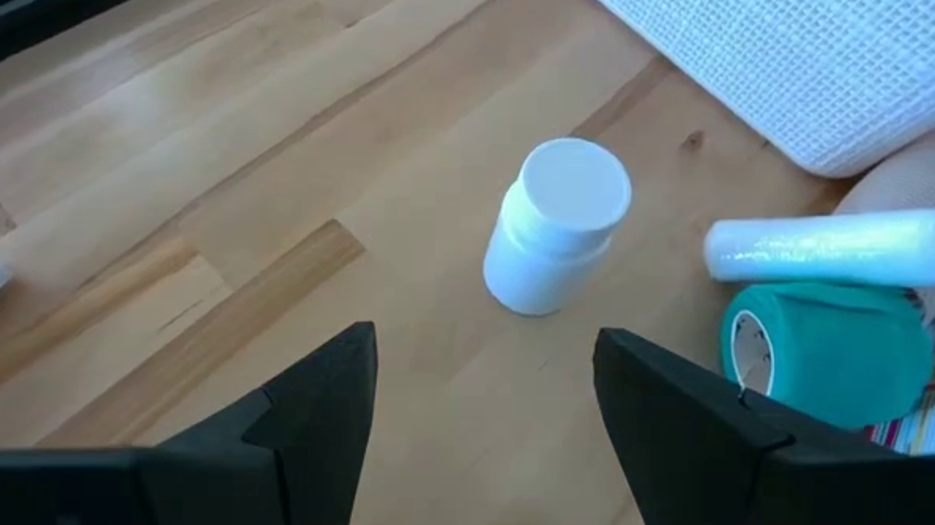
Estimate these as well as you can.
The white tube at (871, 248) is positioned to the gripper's right.
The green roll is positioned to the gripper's right.
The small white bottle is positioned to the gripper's right.
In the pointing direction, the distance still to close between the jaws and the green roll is 0.054 m.
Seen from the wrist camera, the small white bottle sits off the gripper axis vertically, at 0.017 m up.
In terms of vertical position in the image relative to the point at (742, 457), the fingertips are further up.
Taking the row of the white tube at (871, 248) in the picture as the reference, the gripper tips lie below it.
